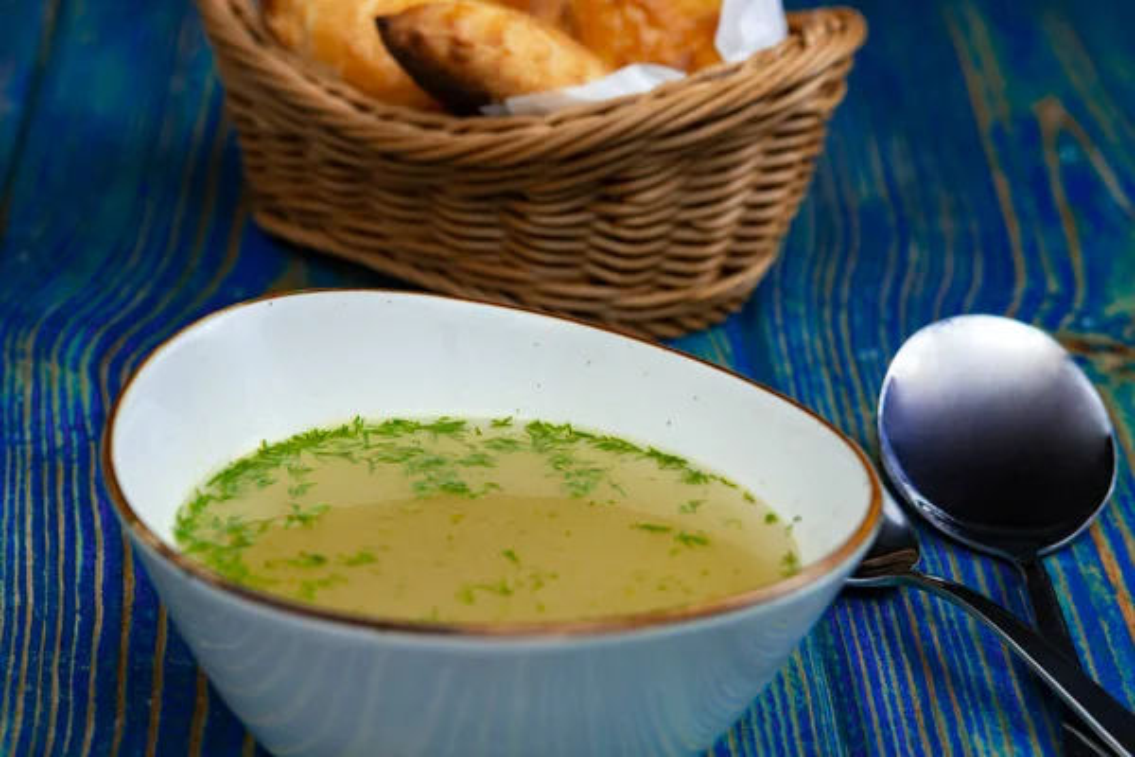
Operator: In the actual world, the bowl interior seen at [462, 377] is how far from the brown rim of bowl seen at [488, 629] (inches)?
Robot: 5 inches.
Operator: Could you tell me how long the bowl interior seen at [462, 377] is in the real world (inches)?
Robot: 6 inches.
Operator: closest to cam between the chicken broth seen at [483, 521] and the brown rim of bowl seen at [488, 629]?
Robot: The brown rim of bowl.
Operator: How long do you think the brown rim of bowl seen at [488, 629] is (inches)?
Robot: 5 inches.
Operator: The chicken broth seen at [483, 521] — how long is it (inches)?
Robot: 5 inches.
